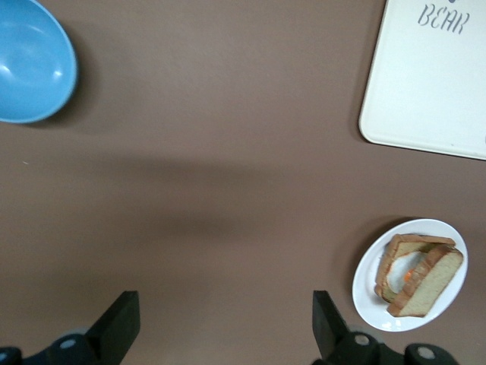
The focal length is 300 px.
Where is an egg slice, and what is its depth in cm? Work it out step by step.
Position in the image: (402, 266)
Opposite edges: (389, 287), (414, 251)
Apparent size = √((414 − 389)² + (287 − 251)²) = 44 px
Physical size ≈ 7.6 cm
Distance from the camera = focal length × physical size ÷ apparent size = 300 × 7.6 ÷ 44 = 51.8 cm
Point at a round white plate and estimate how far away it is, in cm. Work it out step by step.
Position in the image: (370, 306)
Opposite edges: (365, 320), (455, 230)
Apparent size = √((455 − 365)² + (320 − 230)²) = 127 px
Physical size ≈ 22.0 cm
Distance from the camera = focal length × physical size ÷ apparent size = 300 × 22.0 ÷ 127 = 52.0 cm
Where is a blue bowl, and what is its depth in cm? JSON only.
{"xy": [38, 57], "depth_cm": 34.4}
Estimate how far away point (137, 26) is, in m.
0.364
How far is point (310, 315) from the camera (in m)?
0.528
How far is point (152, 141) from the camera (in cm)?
40.3
